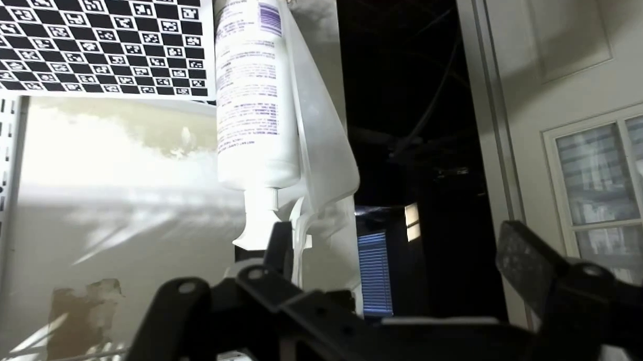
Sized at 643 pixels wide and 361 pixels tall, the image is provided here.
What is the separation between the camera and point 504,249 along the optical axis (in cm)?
15.3

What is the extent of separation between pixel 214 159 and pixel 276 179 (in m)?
0.330

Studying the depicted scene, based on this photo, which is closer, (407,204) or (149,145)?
(149,145)

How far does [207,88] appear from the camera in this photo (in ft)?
1.612

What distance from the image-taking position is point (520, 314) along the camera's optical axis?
136.9 centimetres

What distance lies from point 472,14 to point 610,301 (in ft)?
5.758

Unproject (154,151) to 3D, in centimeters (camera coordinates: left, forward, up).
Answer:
(26.5, 61.5, 4.5)

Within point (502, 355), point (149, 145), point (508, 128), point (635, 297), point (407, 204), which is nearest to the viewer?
point (502, 355)

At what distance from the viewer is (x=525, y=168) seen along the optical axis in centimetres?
135.8

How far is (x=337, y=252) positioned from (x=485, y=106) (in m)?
1.073

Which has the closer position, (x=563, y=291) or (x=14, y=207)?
(x=563, y=291)

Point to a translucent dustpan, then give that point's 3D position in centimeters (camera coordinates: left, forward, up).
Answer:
(323, 126), at (-0.2, 32.6, 4.6)

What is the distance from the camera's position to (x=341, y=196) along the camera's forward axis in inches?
14.12

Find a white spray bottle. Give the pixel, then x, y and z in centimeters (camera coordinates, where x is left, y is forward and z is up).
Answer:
(254, 110), at (6.2, 36.0, 6.6)

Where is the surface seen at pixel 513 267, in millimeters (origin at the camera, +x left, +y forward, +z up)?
(-73, 145, -33)

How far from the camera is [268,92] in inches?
14.44

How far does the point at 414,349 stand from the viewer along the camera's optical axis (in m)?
0.076

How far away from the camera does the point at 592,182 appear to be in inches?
46.87

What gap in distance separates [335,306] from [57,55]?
1.459 feet
